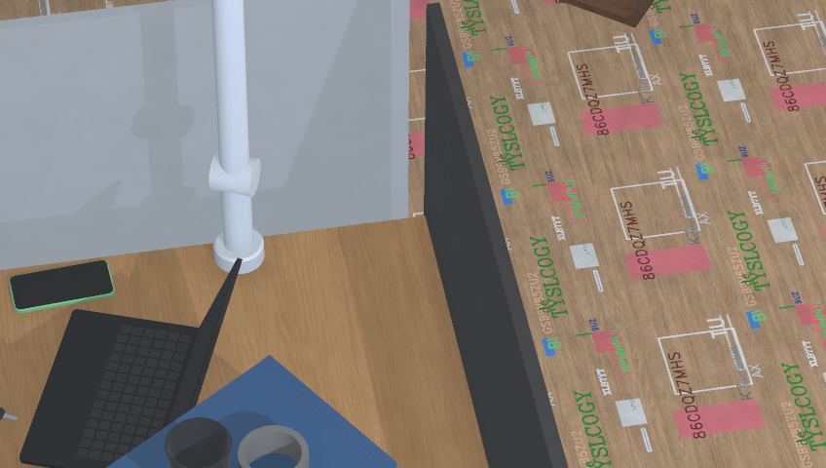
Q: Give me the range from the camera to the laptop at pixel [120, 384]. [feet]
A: 14.4
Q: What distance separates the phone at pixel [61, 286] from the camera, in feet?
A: 14.8
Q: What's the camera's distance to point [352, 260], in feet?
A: 15.0
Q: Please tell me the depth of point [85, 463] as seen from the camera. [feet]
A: 14.0
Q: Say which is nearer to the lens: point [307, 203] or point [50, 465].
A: point [50, 465]
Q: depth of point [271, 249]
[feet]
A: 15.1
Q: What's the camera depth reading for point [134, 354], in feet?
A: 14.5
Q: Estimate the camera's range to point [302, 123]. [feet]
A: 15.8
